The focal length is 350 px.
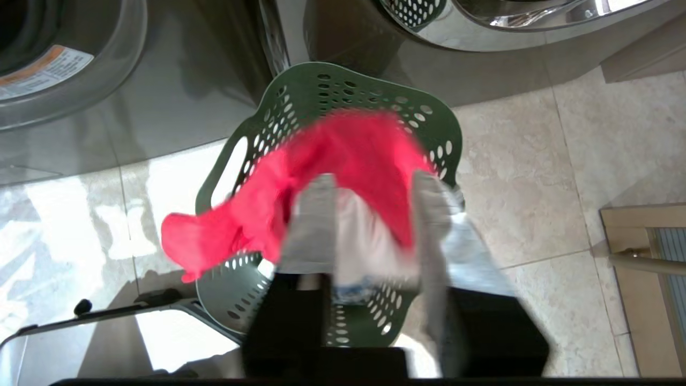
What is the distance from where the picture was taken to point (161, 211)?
2.396ft

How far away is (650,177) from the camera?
0.761 meters

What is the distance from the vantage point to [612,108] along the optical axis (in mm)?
764

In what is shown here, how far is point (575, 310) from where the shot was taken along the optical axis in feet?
2.484

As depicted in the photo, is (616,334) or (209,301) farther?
(616,334)

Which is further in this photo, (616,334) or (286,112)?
(616,334)

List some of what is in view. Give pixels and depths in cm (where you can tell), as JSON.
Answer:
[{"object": "red garment", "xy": [348, 160]}, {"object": "green laundry basket", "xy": [429, 115], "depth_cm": 50.8}]

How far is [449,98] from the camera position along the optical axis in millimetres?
679

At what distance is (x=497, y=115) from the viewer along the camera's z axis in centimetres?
75.6

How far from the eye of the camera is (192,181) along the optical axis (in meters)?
0.739

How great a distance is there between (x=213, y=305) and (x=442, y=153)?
0.387 meters

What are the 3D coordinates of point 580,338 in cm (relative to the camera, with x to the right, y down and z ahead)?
(51.9, 31.7, 75.8)

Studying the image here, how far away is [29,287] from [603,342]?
1227 mm

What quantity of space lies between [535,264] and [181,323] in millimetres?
701

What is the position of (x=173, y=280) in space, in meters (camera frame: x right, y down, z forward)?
(-0.356, 0.181, 0.726)

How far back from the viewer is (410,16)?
1.206 ft

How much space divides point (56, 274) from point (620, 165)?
4.012 ft
